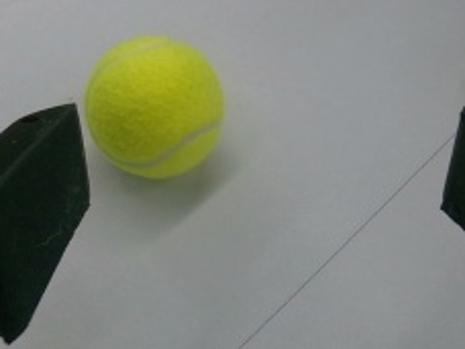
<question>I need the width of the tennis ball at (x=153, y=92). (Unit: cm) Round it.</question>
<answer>6 cm.</answer>
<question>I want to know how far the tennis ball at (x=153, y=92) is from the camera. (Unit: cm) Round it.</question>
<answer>18 cm.</answer>
